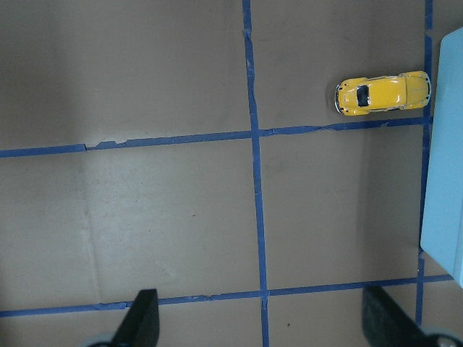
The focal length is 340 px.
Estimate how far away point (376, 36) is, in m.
0.438
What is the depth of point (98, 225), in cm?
47.8
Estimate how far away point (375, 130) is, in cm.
46.2
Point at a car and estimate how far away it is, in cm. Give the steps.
Pixel: (362, 95)
Edge pixels: (335, 99), (430, 88)
Span in the image = sqrt((430 - 335)^2 + (99 - 88)^2) = 96 px
Real span ≈ 11.6 cm
Distance from the camera = focal length * real span / span in the image = 340 * 11.6 / 96 = 41.1 cm
